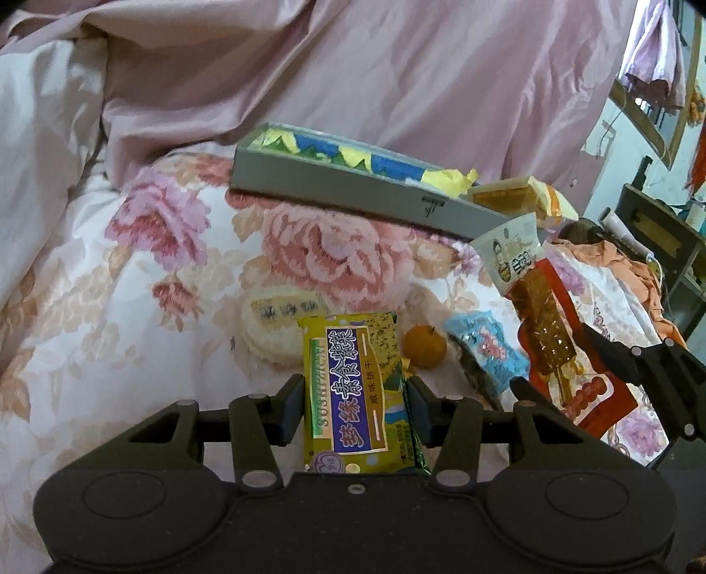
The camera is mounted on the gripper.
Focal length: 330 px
Of the point at column 471, row 58 and the point at column 344, row 440, the one farther from the camera is the point at column 471, row 58.
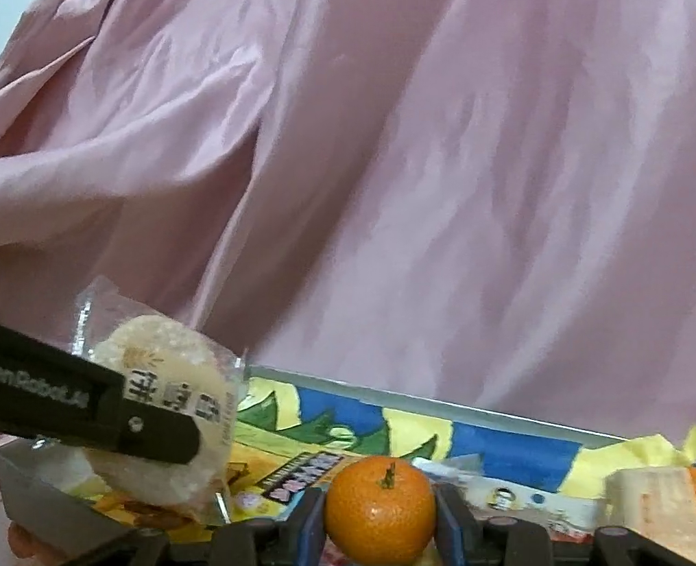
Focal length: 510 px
Of the point at column 166, row 555 and the point at column 363, row 473, the one farther from the camera is the point at column 363, row 473.
